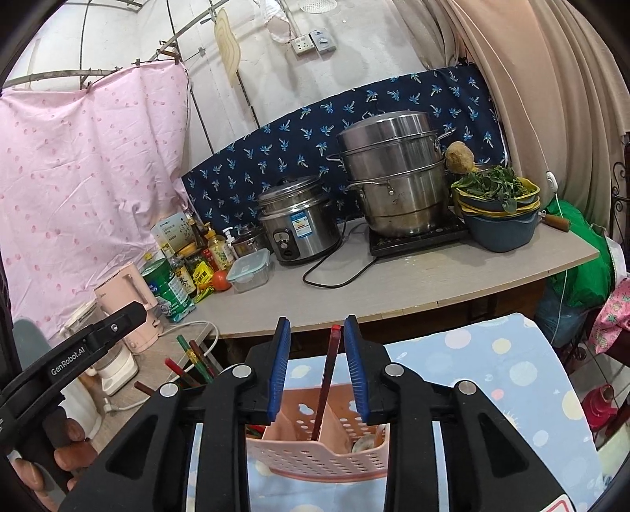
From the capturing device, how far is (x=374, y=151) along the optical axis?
534mm

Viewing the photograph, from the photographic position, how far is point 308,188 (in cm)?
74.4

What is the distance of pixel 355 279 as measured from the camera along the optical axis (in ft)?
2.01

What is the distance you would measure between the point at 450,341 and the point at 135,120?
132.9cm

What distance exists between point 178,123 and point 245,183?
0.51 metres

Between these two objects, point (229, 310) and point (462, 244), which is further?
point (229, 310)

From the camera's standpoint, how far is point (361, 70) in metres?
0.79

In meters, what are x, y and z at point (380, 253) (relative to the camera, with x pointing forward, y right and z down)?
(0.641, 0.171, -0.030)

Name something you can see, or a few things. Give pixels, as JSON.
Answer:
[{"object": "single red chopstick", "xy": [327, 377]}]

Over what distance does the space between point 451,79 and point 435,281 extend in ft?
2.58

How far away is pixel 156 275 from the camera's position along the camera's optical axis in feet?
2.22

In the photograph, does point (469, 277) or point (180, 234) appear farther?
point (180, 234)

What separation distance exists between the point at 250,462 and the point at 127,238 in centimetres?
90.5

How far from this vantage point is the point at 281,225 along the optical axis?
0.75 metres

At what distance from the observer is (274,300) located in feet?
2.16

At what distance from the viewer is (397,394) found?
6.9 centimetres

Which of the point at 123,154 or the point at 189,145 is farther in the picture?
the point at 189,145

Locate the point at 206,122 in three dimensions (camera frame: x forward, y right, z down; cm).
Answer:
(99.8, -56.3, -72.3)
